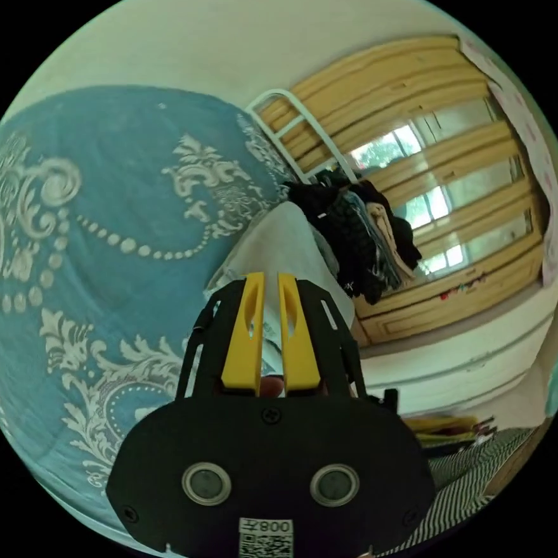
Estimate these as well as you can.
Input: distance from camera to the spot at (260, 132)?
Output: 0.750 metres
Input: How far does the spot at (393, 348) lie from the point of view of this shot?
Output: 1.482 metres
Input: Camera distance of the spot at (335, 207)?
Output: 0.546 metres
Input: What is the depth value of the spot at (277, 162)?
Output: 0.760 metres
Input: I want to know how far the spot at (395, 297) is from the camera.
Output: 1.238 metres
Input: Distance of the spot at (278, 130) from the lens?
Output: 0.827 metres
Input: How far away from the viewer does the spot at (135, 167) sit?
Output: 0.235 metres
